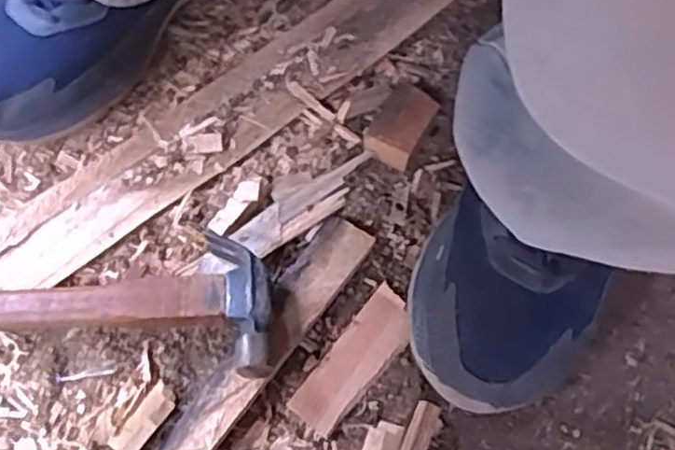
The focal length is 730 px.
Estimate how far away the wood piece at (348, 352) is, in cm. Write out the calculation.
Edges: (403, 300), (304, 425)
True size ≈ 10.0 cm
Size in pixels = √((403 − 304)² + (425 − 300)²) = 159 px
Depth = focal length × true size / size in pixels = 730 × 10.0 / 159 = 45.9 cm
